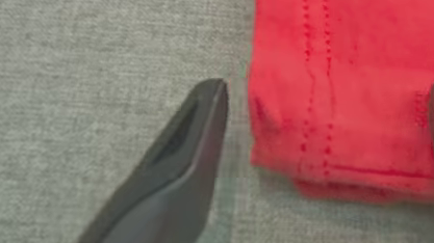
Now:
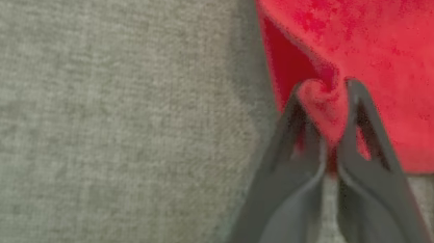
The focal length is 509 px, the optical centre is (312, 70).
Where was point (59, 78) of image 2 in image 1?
[231, 237]
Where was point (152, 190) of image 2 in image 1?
out of view
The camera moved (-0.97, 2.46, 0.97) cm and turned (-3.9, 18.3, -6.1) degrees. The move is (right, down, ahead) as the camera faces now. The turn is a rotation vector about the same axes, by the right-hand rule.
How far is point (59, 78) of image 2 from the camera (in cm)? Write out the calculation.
Match in image 1: (231, 237)
Lens distortion: small
Without the rotation = (231, 237) rotated by (3.9, -18.3, 6.1) degrees = (35, 197)
Disparity in y = 197 - 78 = 119 px
Pixels from centre = 197 - 70 = 127 px
Depth = (focal length × move down - pixels from centre × move ahead) / disparity = (509 × 2.46 - 127 × 0.97) / 119 = (1252.14 - 123.19) / 119 = 1128.95 / 119 = 9.5 cm
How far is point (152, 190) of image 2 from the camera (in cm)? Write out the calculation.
Match in image 1: out of view, so can't triangulate
Depth ≈ 9.5 cm
